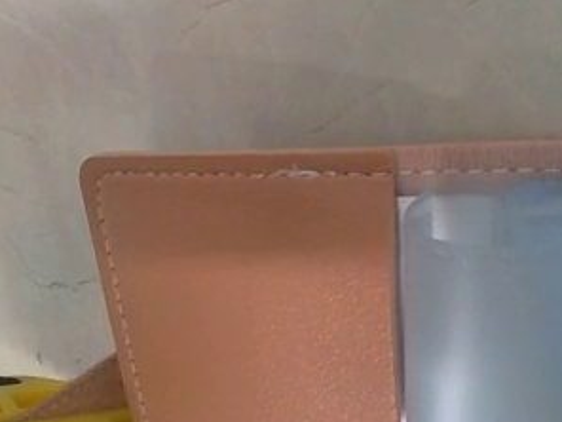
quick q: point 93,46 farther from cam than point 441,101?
Yes
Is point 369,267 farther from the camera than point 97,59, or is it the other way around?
point 97,59
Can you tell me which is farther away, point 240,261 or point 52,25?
point 52,25
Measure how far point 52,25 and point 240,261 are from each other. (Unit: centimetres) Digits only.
8.1
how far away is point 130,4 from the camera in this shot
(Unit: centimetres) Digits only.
14.1
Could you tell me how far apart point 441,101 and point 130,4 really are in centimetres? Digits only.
6.8
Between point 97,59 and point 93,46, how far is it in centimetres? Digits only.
0.3
